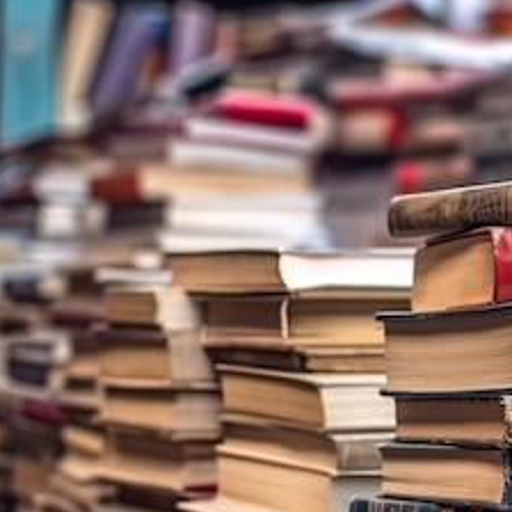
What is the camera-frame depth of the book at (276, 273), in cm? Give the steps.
Edge pixels: (168, 270), (414, 268)
Actual size across the view ~ 17.2 cm
Size in the image = sqrt((414 - 168)**2 + (270 - 268)**2) = 246 px
Focal length ~ 2030 px
Depth = focal length * actual size / size in the image = 2030 * 17.2 / 246 = 141.9 cm
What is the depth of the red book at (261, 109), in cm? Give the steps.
Edge pixels: (212, 100), (314, 115)
Actual size across the view ~ 11.7 cm
Size in the image = sqrt((314 - 212)**2 + (115 - 100)**2) = 103 px
Depth = focal length * actual size / size in the image = 2030 * 11.7 / 103 = 230.6 cm
